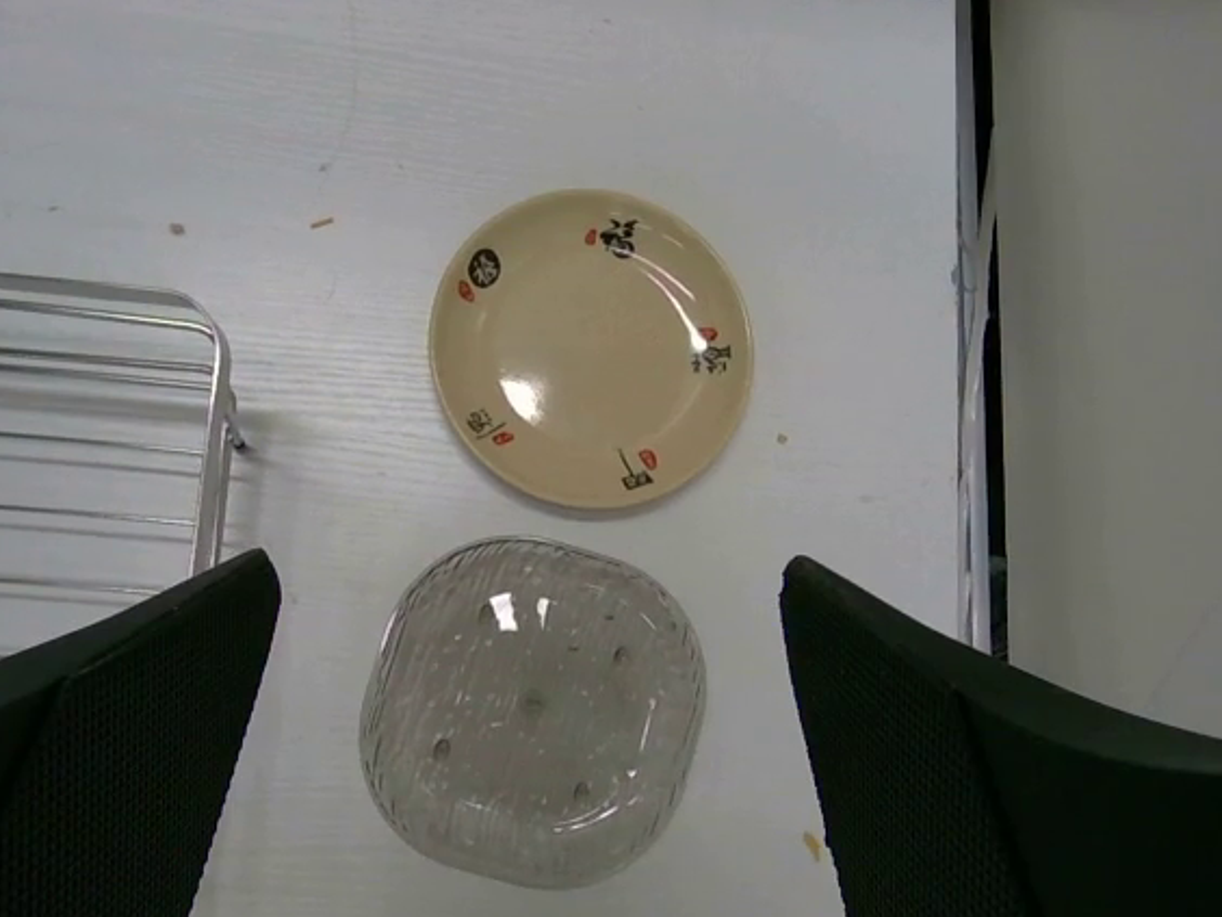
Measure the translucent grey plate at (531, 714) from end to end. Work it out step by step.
Real size ≈ 15.0 cm
Endpoints: (485, 873), (581, 552)
Size in the image = √((581 - 485)² + (873 - 552)²) = 335 px
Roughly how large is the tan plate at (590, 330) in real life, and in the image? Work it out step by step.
Real size ≈ 15.2 cm
Endpoints: (502, 216), (681, 485)
Size in the image = √((681 - 502)² + (485 - 216)²) = 323 px
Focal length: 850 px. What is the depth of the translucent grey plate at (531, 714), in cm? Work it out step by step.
Depth = focal length · real size / size in the image = 850 · 15.0 / 335 = 38.1 cm
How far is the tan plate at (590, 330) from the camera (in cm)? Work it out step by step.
Depth = focal length · real size / size in the image = 850 · 15.2 / 323 = 40.0 cm
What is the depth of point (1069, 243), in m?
0.412
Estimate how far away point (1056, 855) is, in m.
0.067
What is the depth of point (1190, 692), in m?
0.336
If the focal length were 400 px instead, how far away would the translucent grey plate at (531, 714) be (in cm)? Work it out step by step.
Depth = focal length · real size / size in the image = 400 · 15.0 / 335 = 17.9 cm
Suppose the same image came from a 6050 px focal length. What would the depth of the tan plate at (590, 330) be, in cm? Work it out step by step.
Depth = focal length · real size / size in the image = 6050 · 15.2 / 323 = 284.7 cm
